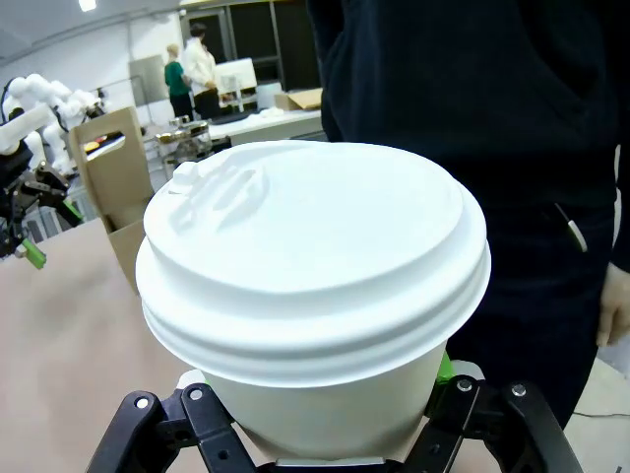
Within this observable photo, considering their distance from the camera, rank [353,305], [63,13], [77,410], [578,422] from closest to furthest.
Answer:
1. [353,305]
2. [77,410]
3. [578,422]
4. [63,13]

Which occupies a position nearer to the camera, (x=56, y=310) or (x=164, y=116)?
(x=56, y=310)

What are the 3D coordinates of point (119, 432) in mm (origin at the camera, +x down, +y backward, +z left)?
(49, -75, 51)

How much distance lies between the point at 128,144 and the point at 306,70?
20.983 ft

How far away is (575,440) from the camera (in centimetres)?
82.2

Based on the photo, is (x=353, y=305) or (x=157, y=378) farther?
(x=157, y=378)

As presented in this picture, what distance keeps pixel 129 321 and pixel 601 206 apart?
487 millimetres

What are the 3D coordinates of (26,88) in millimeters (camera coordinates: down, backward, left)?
(-837, -1321, 1542)

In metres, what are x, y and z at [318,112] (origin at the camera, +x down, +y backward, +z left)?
(-0.593, -1.538, -0.016)

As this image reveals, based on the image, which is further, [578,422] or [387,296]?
[578,422]

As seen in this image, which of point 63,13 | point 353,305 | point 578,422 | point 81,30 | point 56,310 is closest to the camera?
point 353,305

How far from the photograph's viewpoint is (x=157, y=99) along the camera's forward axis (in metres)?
5.14

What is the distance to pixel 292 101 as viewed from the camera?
159.0cm

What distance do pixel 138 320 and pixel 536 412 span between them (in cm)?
40.7

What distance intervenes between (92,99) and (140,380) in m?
2.08

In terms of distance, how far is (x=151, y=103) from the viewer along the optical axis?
16.774 ft

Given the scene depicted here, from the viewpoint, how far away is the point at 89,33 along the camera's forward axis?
4.10 m

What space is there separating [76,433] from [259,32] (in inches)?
256.07

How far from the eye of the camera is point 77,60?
419.8cm

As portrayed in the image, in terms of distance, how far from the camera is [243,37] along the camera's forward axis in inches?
210.97

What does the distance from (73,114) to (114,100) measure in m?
3.97

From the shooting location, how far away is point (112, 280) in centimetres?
46.7

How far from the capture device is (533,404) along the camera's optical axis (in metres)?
0.08
